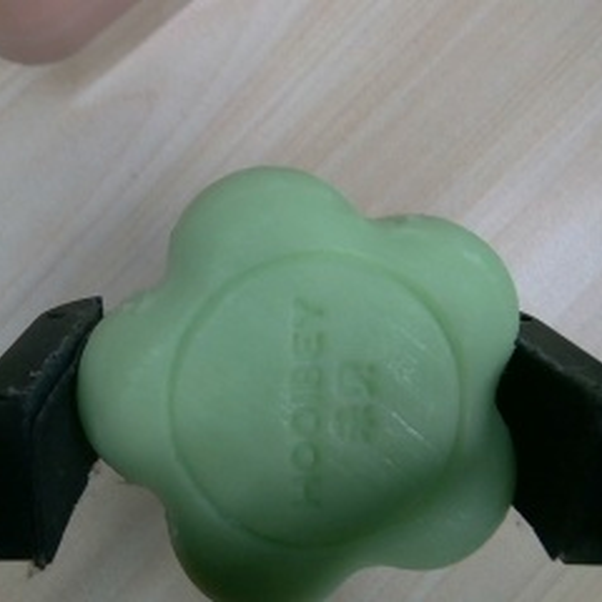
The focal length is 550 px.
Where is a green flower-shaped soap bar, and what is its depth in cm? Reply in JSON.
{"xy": [289, 377], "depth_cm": 7.0}
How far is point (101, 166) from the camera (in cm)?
15.4
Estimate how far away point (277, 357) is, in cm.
7.0
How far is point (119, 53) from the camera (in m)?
0.155
